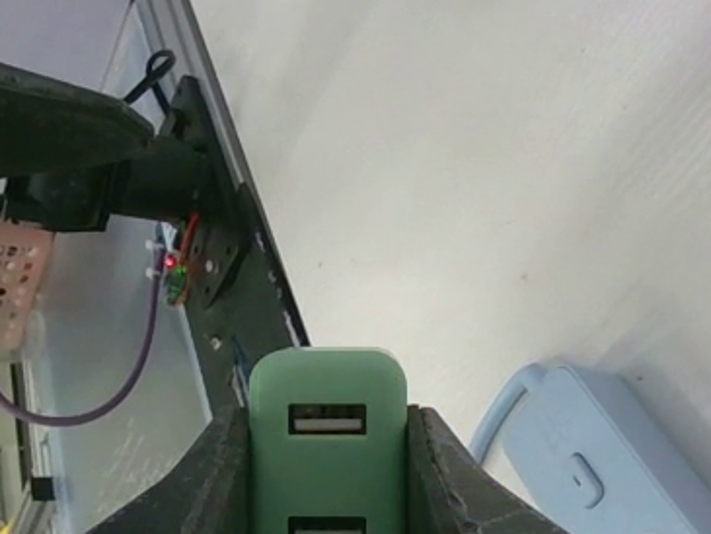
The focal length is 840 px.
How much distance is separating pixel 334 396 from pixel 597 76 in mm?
239

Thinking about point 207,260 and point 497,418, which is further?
point 207,260

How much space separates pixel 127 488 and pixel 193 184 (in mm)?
279

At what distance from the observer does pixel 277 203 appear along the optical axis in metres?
0.542

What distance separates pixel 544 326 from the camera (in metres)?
0.334

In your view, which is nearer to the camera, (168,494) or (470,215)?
(168,494)

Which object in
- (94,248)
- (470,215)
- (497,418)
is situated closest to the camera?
(497,418)

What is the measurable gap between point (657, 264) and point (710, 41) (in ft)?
0.248

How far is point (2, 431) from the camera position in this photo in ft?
16.406

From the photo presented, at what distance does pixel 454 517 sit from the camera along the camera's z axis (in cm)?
9.2

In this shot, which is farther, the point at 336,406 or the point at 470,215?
the point at 470,215

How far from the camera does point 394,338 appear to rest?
41.9cm

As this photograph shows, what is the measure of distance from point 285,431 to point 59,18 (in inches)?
32.42

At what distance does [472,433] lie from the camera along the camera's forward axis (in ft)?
1.189

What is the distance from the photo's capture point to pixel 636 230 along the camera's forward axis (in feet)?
0.999

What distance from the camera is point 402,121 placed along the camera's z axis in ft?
1.425

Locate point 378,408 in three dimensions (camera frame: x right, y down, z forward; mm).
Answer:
(4, 22, 131)

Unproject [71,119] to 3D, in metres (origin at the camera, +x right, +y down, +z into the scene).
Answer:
(-0.055, -0.028, 0.163)

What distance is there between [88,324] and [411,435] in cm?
78.2

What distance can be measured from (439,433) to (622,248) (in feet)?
0.668

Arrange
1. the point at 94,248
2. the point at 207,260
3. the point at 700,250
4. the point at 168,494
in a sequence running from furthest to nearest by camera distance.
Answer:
1. the point at 94,248
2. the point at 207,260
3. the point at 700,250
4. the point at 168,494

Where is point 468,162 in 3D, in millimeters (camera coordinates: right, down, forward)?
(51, -47, 387)

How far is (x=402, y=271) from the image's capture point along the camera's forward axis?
419mm
